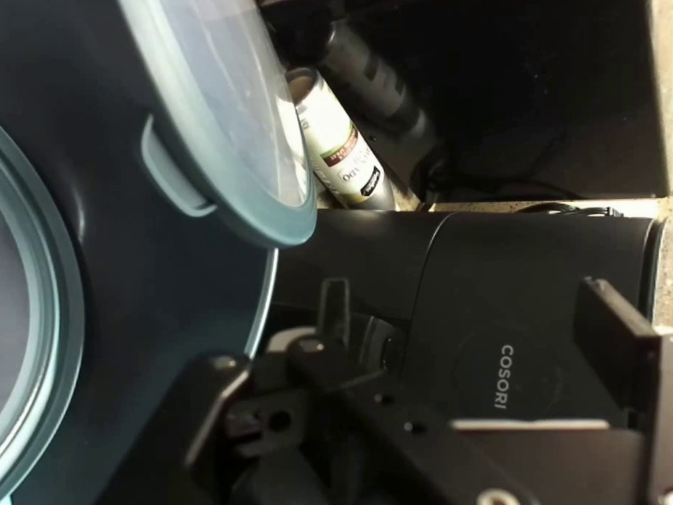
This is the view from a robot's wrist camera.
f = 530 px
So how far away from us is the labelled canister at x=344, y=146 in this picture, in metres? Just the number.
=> 0.443
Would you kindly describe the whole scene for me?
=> A black appliance marked COSORI sits on a speckled surface, beside a glossy black panel and a light-coloured can with a printed label. On the left are a large dark blue surface and round, teal-rimmed pieces, one of which looks like a clear lid. Black gripper parts cover much of the lower part of the view.
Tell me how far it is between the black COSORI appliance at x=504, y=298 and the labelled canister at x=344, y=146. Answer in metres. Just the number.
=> 0.198
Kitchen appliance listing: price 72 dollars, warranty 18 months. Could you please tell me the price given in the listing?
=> The listed price is 72 dollars.
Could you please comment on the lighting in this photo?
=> The lighting is uneven, with deep shadows over the dark objects and brighter patches on the can and the clear lid.
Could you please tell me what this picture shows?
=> It shows a close view of a black COSORI appliance, a labelled spray can and some round items with teal rims, with a dark gripper in the foreground.
